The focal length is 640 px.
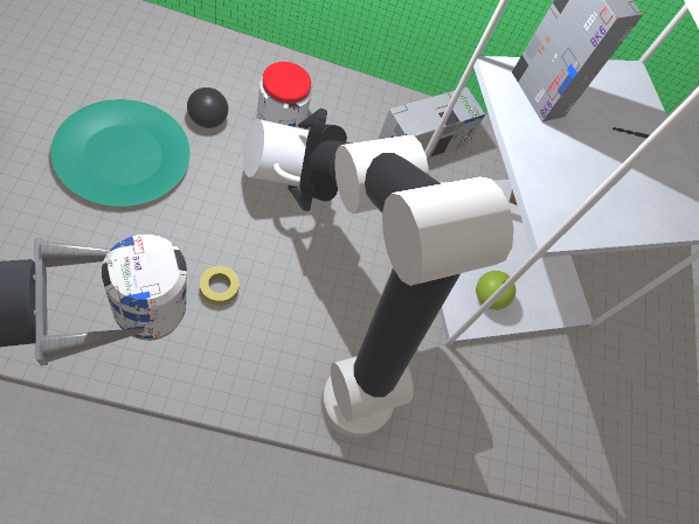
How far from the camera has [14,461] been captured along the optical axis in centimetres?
139.5

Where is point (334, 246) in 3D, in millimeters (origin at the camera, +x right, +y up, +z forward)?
(-23, 25, 1051)

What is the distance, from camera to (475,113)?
3.643 ft

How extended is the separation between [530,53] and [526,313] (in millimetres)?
439

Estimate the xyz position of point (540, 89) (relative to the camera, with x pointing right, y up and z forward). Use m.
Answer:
(0.243, 0.220, 0.795)

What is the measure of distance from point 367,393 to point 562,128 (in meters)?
0.426

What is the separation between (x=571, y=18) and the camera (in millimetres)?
714

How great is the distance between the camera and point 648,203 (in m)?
0.786

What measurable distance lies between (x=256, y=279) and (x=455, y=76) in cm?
79.7

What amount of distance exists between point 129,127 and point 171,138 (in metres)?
0.070

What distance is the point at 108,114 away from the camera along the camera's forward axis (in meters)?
1.066

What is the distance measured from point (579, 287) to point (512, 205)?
18.8cm

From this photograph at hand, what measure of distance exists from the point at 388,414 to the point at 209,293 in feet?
1.037

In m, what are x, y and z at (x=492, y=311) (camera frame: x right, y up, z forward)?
(0.237, -0.081, 1.038)

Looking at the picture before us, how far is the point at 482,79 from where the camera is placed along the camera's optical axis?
829mm

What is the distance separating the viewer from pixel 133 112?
1.076m

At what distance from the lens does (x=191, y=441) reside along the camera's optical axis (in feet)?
4.834

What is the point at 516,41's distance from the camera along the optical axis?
1.377m
